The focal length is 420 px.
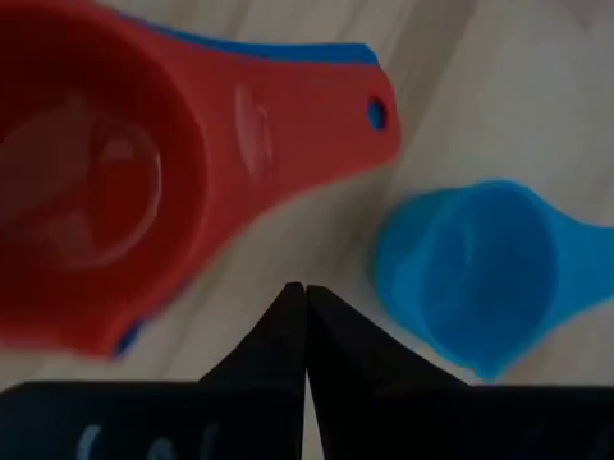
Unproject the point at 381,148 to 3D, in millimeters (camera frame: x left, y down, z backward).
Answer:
(-22, -25, -129)

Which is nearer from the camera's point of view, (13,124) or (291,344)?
(291,344)

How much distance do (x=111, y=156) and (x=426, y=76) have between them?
140mm

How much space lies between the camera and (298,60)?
0.110 m

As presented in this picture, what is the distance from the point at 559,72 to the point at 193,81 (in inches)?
8.13

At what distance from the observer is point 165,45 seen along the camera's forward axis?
9.2cm

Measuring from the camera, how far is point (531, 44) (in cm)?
21.3

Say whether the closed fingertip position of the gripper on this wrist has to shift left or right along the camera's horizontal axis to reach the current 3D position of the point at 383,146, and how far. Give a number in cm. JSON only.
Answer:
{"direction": "right", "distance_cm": 2.2}

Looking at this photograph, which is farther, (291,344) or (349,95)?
(349,95)

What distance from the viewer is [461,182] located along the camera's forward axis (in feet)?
0.668

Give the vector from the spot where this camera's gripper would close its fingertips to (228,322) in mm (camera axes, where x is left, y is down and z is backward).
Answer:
(33, 17, -55)

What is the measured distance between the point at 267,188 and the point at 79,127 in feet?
0.227

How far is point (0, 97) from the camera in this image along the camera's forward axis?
0.108 meters

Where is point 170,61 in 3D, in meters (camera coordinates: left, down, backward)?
(0.031, -0.038, -0.092)

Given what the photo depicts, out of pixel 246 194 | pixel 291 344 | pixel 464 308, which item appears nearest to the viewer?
pixel 291 344

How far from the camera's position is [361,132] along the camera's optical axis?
0.122 m

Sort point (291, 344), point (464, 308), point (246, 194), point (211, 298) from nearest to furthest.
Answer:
point (291, 344), point (246, 194), point (211, 298), point (464, 308)

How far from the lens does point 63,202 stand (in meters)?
0.126

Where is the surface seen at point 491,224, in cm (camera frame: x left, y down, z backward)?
(-7.7, -0.2, -18.1)

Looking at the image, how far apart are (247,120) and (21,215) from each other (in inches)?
3.17

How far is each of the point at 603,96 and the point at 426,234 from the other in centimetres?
16.2

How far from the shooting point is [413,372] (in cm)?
6.3

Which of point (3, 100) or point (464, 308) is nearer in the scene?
point (3, 100)

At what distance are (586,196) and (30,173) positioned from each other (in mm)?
265

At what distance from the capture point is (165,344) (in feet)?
0.511

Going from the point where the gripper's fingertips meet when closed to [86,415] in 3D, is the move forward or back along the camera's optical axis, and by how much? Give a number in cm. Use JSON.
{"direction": "back", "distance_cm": 7.8}

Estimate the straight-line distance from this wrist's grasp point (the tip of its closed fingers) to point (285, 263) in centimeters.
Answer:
6.4
